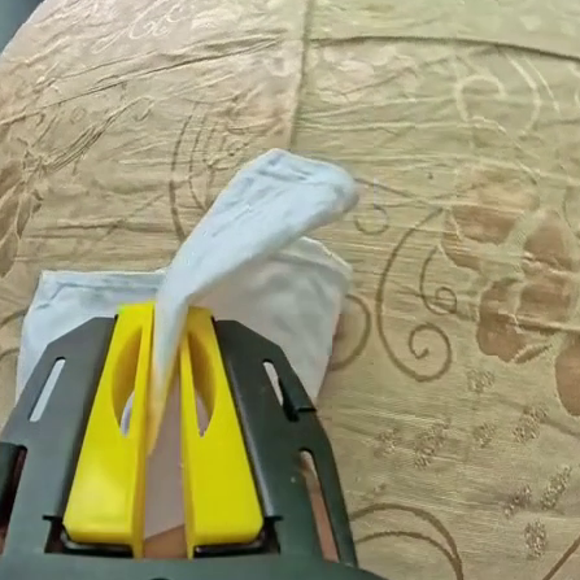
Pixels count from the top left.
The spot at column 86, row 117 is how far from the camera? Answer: The spot at column 86, row 117 sits about 637mm away.
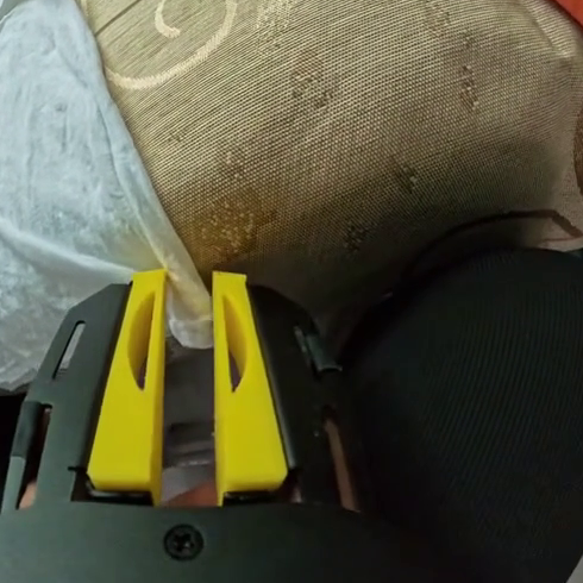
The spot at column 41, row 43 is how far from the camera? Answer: The spot at column 41, row 43 sits about 229mm away.
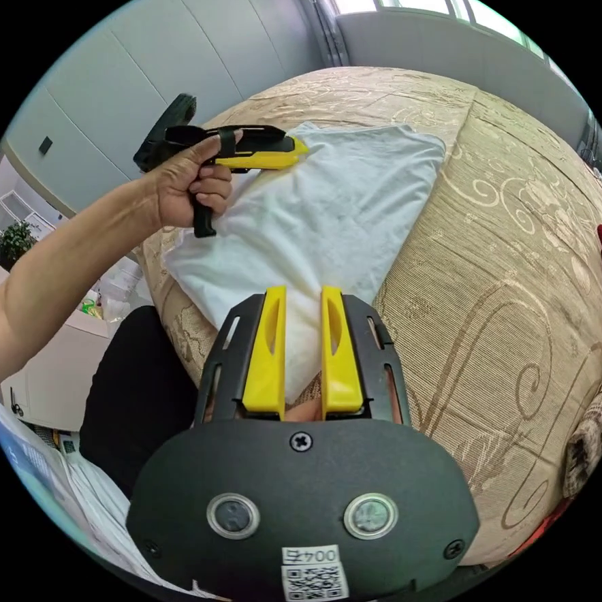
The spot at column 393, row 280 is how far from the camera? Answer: The spot at column 393, row 280 sits about 229mm away.
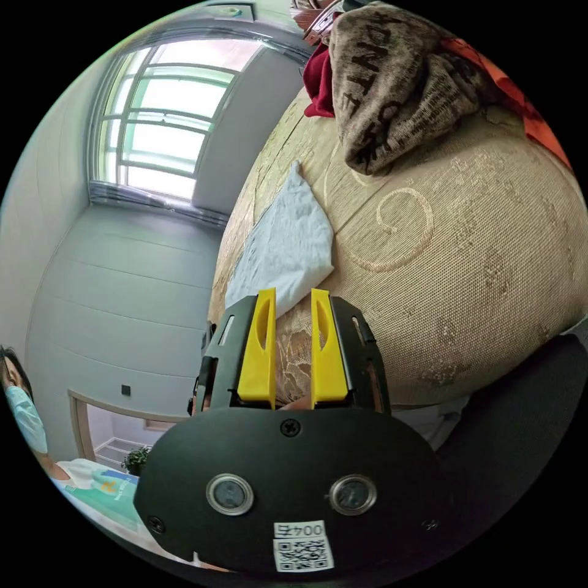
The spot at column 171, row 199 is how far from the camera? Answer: The spot at column 171, row 199 sits about 2496mm away.
